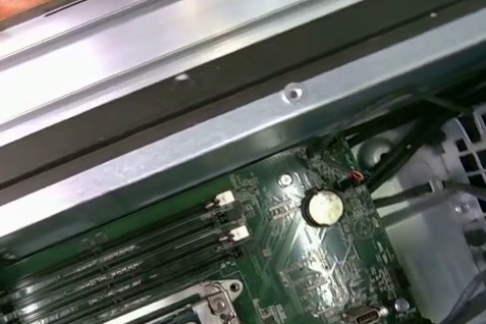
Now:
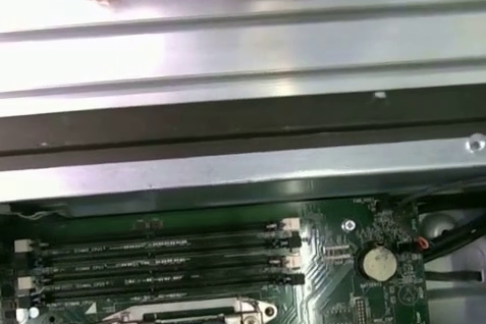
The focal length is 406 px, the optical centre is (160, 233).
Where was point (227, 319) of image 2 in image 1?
[195, 307]
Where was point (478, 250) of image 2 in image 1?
[422, 162]
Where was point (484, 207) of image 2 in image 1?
[414, 119]
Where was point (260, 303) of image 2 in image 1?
[223, 282]
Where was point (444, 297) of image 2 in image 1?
[401, 218]
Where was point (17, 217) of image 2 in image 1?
out of view
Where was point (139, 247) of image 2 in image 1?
[91, 265]
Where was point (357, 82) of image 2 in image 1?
[255, 37]
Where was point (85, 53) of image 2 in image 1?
out of view
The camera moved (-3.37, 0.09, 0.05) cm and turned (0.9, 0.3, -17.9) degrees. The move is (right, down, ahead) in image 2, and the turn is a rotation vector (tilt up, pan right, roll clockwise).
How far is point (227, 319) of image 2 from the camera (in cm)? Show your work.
In image 1: (195, 307)
Lens distortion: small
With the camera's turn undone = (195, 307) rotated by (-0.9, -0.3, 17.9) degrees = (168, 320)
Shift in x = 168 - 227 = -59 px
Pixels from centre = 168 - 160 = 8 px
Depth = (focal length * move right - pixels from centre * move ahead) / shift = (406 * (-3.37) - 8 * 0.05) / (-59) = (-1368.22 - 0.4) / (-59) = -1368.62 / (-59) = 23.2 cm
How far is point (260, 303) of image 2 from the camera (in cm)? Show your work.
In image 1: (223, 282)
Lens distortion: small
With the camera's turn undone = (223, 282) rotated by (-0.9, -0.3, 17.9) degrees = (202, 305)
Shift in x = 202 - 260 = -58 px
Pixels from centre = 202 - 160 = 42 px
Depth = (focal length * move right - pixels from centre * move ahead) / shift = (406 * (-3.37) - 42 * 0.05) / (-58) = (-1368.22 - 2.1) / (-58) = -1370.32 / (-58) = 23.6 cm
